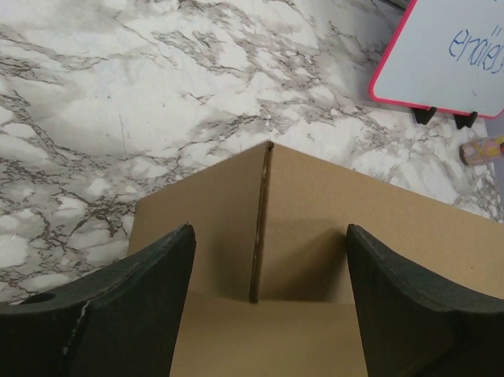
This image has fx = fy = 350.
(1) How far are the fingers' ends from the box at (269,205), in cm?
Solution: 2.3cm
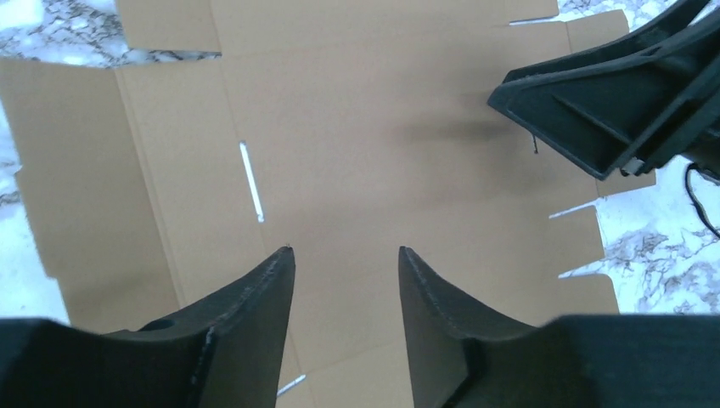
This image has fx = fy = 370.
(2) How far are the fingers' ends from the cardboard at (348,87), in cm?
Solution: 18.0cm
